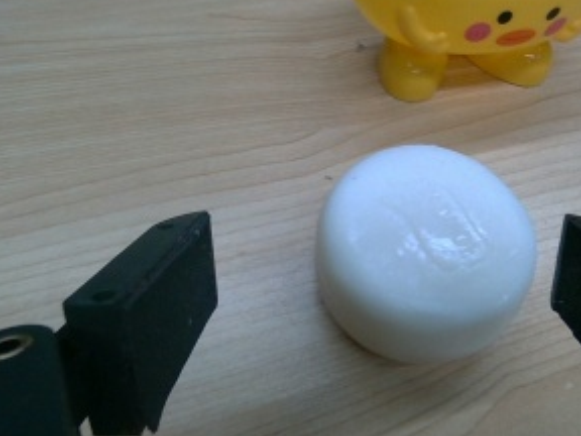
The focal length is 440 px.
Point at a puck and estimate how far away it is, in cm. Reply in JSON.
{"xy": [426, 251], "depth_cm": 11.8}
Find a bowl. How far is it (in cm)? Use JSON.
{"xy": [479, 9], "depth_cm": 16.1}
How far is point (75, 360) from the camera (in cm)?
6.3
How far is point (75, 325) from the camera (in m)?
0.062
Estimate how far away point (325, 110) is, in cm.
19.7
